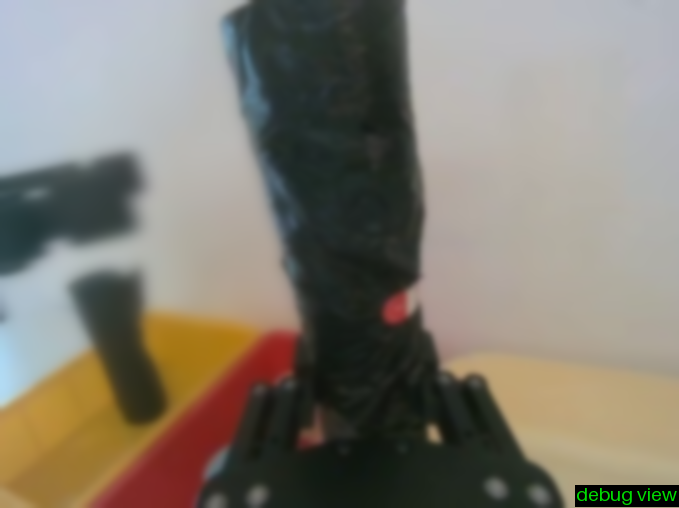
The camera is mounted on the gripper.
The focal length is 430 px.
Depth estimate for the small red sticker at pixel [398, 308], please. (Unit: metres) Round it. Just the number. 0.14
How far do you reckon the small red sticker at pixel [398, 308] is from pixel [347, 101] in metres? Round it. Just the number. 0.07
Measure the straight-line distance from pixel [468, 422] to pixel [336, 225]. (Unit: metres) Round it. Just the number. 0.07
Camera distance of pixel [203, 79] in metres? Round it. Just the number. 0.49
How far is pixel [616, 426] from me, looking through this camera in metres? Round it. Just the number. 0.35
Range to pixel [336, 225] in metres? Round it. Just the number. 0.12
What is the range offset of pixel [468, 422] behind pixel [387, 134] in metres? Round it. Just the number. 0.02
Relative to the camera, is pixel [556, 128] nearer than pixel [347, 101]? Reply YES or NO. NO
